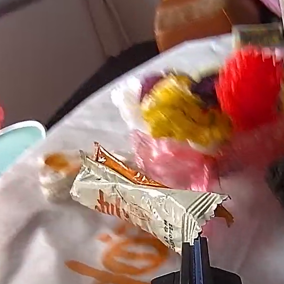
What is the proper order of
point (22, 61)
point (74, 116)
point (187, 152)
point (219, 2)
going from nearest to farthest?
point (187, 152)
point (74, 116)
point (219, 2)
point (22, 61)

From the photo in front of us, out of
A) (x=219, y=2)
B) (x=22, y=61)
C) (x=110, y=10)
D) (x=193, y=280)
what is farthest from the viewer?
(x=110, y=10)

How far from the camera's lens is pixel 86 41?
248.1 cm

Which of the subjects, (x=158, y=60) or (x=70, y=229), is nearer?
(x=70, y=229)

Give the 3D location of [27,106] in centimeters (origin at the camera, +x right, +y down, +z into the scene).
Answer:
(-71.5, -22.9, 183.4)

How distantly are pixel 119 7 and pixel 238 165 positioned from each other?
9.321ft

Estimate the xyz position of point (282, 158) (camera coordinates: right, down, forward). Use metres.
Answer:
(0.089, 0.009, 0.182)

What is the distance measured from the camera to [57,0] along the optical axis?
214.2cm

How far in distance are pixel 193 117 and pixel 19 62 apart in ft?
6.039

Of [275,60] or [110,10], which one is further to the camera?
[110,10]

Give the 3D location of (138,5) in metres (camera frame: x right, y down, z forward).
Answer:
(-0.070, -1.259, 2.673)

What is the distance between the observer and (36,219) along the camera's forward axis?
0.801 ft

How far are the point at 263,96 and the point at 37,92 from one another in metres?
1.939

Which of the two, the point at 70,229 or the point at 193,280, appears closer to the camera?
the point at 193,280

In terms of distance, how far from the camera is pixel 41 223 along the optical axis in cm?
24.0

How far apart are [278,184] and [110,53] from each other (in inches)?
107.07

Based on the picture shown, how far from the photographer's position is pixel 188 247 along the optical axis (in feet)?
0.366

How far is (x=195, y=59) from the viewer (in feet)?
1.490

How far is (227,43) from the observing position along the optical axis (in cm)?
47.7

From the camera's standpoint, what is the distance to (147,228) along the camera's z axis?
0.162 meters

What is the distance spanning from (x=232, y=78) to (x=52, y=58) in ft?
6.926

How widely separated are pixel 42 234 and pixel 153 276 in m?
0.105

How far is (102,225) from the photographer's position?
227mm
